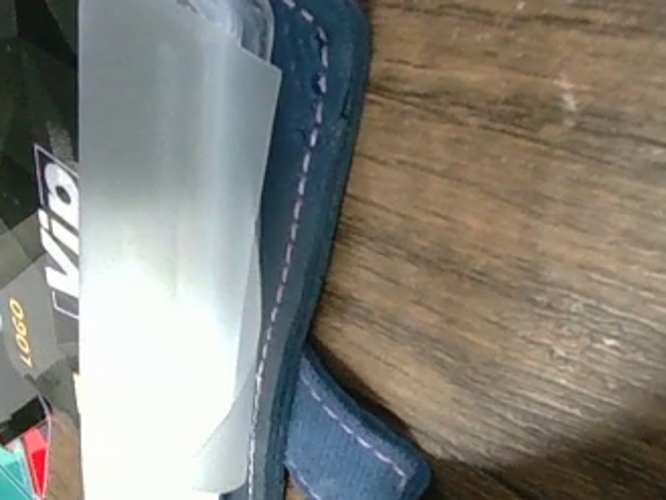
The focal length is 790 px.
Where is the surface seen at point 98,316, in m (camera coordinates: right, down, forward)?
(-0.033, 0.010, 0.114)

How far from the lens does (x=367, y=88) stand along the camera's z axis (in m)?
0.078

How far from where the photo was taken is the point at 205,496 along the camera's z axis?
4.63 inches

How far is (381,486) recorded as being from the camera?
0.090m

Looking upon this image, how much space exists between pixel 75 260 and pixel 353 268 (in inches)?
1.83

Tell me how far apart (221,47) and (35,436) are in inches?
6.55

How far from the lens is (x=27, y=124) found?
111mm

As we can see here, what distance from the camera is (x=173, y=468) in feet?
0.383

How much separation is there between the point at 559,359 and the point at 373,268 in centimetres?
2.4

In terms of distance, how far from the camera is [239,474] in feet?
0.366

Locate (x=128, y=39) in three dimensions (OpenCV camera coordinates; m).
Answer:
(-0.022, -0.022, 0.088)

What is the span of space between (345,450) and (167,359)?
0.090 ft

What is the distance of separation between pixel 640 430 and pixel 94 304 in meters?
0.078

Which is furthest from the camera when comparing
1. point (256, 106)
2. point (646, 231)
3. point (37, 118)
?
point (37, 118)

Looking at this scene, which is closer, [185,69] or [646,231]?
[646,231]

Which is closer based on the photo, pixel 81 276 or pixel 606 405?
pixel 606 405

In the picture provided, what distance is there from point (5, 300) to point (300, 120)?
86 millimetres

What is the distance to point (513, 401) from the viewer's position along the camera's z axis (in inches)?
2.96

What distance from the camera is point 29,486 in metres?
0.240

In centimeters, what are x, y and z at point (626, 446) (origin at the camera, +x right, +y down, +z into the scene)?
(2.6, 1.7, 6.6)

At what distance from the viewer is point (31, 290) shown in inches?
5.20

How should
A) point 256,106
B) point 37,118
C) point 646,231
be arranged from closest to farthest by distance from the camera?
point 646,231
point 256,106
point 37,118
